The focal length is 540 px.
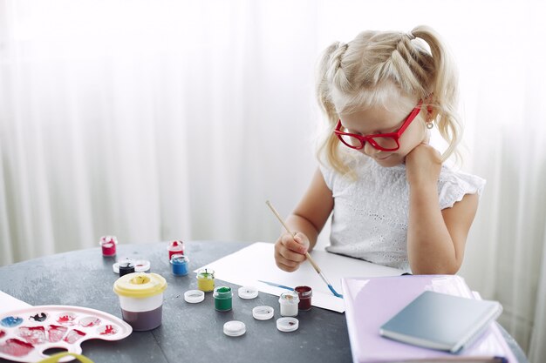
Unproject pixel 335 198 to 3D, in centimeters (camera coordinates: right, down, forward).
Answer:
(15, 4, 131)

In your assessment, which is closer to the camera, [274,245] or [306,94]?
[274,245]

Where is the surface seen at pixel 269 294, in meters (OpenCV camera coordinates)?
(-0.01, 0.19, 0.92)

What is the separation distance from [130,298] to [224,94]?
1.22 meters

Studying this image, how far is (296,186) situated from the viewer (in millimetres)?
1930

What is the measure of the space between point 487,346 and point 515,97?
1.18 metres

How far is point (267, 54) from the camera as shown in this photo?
1.88m

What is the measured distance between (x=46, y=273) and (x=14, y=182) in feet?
3.27

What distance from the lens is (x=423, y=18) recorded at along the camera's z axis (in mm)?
1612

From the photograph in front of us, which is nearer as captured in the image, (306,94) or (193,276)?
(193,276)

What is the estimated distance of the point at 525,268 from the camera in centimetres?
162

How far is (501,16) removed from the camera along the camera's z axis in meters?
1.55

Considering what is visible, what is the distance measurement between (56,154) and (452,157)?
1321 millimetres

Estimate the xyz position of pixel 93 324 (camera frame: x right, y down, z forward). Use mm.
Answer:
(-263, 210, 799)

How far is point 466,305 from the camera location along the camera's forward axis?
651 mm

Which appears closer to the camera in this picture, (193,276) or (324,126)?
(193,276)

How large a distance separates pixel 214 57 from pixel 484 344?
148cm

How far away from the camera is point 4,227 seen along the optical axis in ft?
6.10

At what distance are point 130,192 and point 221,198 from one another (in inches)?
12.6

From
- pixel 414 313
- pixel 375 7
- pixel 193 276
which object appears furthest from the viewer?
pixel 375 7

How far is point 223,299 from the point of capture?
2.77 feet

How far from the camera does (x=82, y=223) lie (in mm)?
1908

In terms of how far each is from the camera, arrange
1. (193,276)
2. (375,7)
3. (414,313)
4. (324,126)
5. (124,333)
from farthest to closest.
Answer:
(375,7), (324,126), (193,276), (124,333), (414,313)
